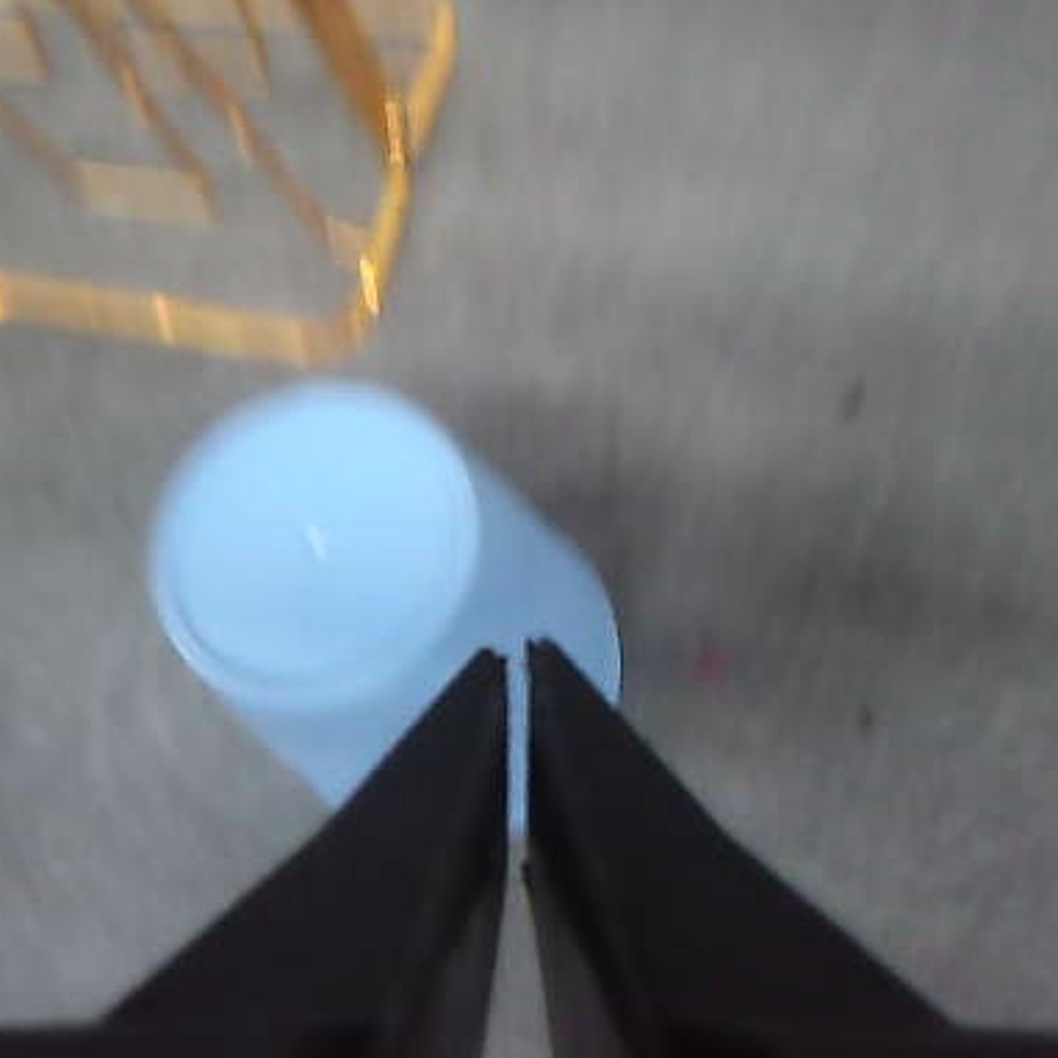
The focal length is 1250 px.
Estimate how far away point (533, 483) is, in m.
0.325
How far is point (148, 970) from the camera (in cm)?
28.9
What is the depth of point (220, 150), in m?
0.389
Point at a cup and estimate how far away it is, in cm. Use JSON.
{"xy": [339, 552], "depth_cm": 21.1}
